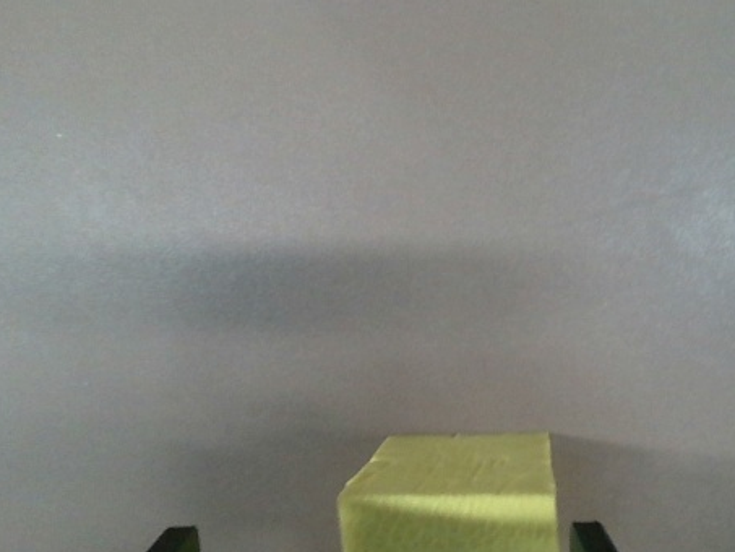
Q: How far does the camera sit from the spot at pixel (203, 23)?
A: Roughly 25.0 centimetres.
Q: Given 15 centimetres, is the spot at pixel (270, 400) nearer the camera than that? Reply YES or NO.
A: NO
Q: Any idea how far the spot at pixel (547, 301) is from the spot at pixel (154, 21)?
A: It's about 18.5 centimetres.
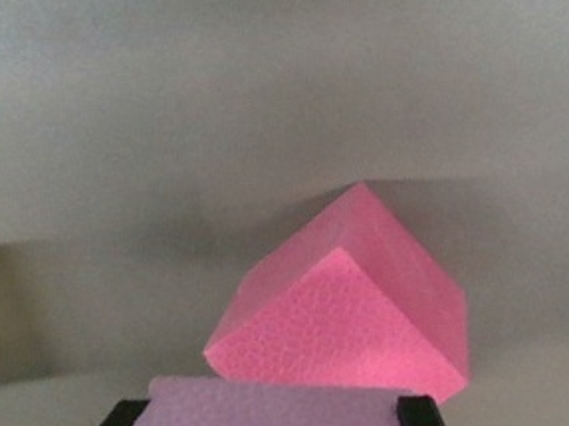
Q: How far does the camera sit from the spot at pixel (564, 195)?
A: Roughly 26.6 centimetres.
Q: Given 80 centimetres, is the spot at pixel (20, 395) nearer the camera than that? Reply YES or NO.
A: YES
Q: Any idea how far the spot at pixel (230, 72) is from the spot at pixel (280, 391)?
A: It's about 14.3 centimetres.
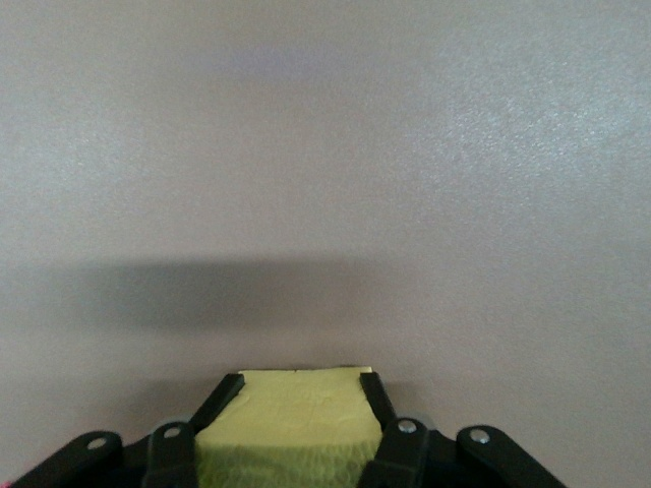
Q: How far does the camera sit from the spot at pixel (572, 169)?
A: Roughly 15.0 centimetres.
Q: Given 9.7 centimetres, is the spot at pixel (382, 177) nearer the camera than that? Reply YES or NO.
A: NO
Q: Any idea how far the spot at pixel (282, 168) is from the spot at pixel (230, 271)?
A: It's about 5.0 centimetres.
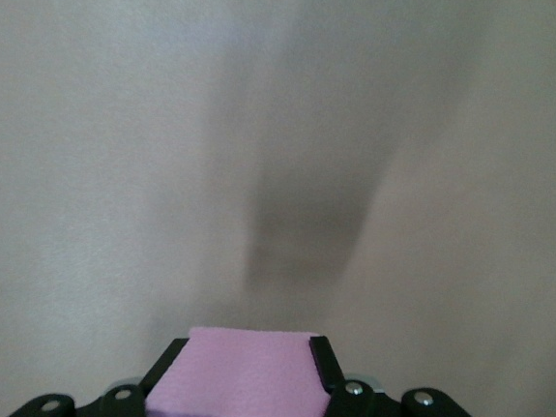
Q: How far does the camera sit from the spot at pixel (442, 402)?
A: Roughly 10.3 centimetres.
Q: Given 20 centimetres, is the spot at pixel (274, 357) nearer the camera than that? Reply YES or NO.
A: YES
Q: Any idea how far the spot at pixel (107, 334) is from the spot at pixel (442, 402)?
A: It's about 20.0 centimetres.
